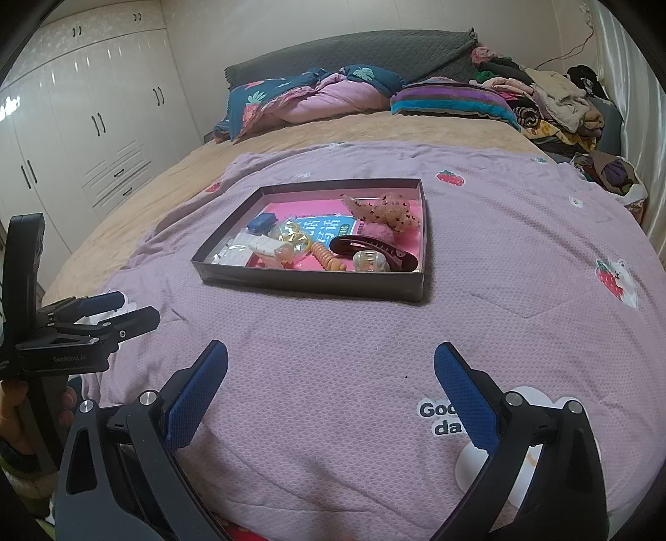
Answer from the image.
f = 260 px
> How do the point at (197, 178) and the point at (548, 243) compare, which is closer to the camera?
The point at (548, 243) is closer.
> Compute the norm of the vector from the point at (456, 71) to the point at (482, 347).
They're about 209.2 centimetres apart.
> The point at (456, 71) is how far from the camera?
I'd say 129.2 centimetres.
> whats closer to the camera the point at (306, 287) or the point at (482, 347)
Pretty sure it's the point at (482, 347).
